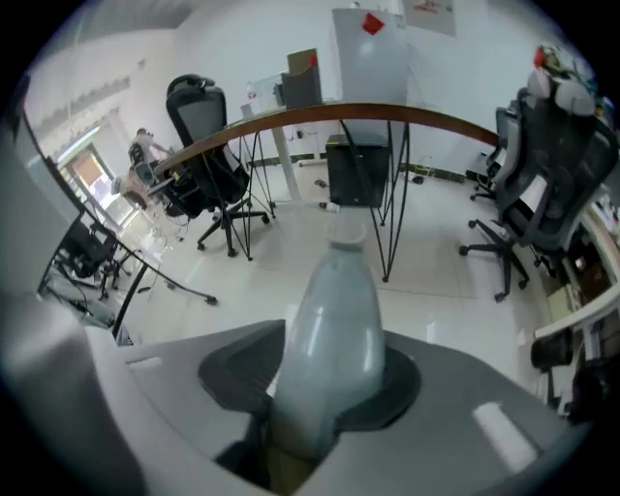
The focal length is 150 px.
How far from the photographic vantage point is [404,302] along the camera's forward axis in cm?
67.0

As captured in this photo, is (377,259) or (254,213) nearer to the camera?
(377,259)

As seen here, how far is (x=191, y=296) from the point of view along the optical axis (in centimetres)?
81.9

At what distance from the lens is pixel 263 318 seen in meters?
0.712

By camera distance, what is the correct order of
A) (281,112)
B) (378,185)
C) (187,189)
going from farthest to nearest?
1. (378,185)
2. (187,189)
3. (281,112)

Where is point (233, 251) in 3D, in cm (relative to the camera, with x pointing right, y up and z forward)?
(-57.8, -3.1, 99.2)

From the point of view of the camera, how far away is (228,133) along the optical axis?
0.250m

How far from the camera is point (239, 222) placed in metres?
1.229

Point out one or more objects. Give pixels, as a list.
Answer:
- pale handle [333, 319]

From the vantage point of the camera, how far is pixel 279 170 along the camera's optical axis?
1883 mm

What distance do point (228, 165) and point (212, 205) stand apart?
0.261 m

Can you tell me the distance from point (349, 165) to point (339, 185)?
0.581 feet

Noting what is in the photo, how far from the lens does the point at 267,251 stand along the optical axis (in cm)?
99.4

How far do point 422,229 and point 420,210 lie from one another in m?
0.239

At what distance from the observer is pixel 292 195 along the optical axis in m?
1.216

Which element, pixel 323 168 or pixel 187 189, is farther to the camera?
pixel 323 168

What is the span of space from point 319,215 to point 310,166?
111.4cm

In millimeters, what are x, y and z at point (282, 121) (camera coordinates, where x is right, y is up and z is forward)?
(-58, 241, 226)
